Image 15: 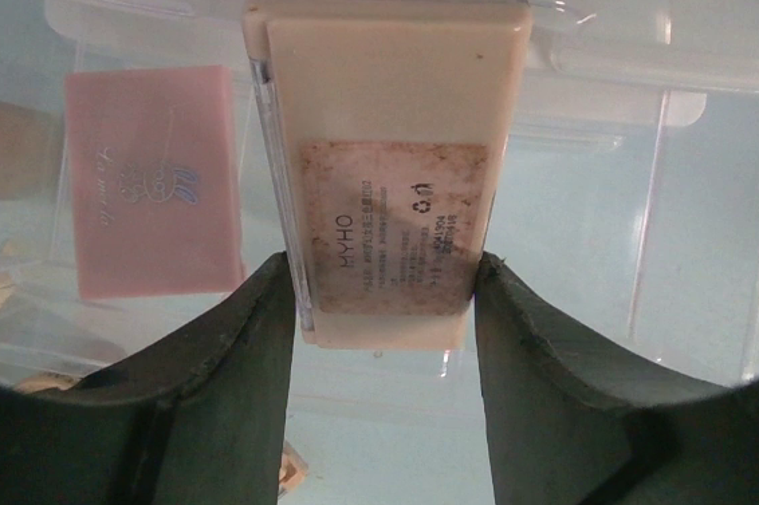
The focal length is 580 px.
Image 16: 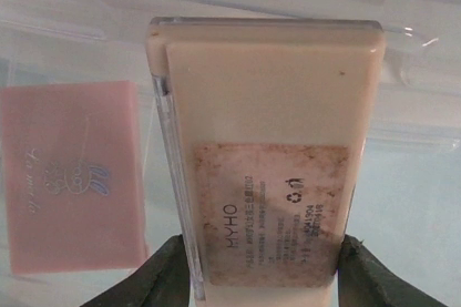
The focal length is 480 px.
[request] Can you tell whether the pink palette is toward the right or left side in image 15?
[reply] left
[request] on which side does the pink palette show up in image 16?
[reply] left
